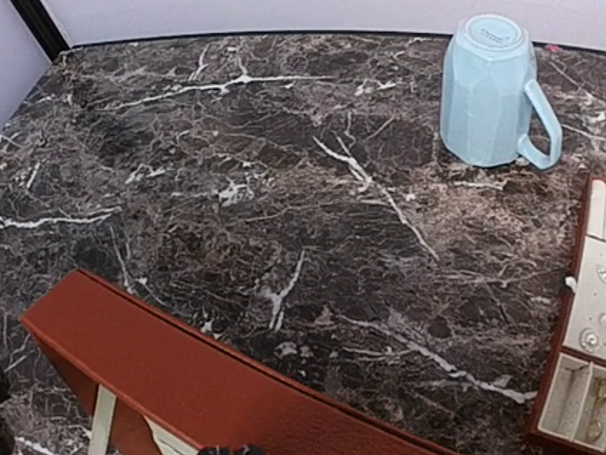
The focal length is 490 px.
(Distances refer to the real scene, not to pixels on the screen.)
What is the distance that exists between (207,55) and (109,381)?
20.74 inches

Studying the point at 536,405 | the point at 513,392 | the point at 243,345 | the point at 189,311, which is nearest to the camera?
the point at 536,405

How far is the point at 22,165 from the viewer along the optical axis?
534 mm

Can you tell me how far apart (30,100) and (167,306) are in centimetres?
44.3

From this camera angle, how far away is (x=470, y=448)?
0.943 feet

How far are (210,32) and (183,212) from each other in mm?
322

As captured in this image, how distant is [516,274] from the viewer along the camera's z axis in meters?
0.349

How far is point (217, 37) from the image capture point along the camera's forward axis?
594 millimetres

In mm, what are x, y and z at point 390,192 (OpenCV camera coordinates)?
(75, -29, 411)

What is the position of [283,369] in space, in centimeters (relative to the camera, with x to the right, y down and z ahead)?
(-1.2, 10.2, 34.2)

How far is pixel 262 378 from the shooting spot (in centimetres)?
12.0

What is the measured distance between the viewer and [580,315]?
296 mm

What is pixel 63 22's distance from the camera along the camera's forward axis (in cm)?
67.1

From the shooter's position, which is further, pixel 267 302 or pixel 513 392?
pixel 267 302

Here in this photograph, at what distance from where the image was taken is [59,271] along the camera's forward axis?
42.8 centimetres

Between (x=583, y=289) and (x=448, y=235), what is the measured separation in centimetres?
11.6

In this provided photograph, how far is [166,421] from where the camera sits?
112 millimetres

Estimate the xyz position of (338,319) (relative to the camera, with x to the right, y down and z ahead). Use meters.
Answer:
(0.026, 0.067, 0.356)

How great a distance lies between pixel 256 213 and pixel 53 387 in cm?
23.2

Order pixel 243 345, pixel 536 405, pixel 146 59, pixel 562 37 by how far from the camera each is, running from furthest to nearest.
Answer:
pixel 146 59
pixel 562 37
pixel 243 345
pixel 536 405

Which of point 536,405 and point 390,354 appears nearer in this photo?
point 536,405

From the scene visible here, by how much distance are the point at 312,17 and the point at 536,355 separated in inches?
18.11

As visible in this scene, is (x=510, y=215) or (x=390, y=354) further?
(x=510, y=215)
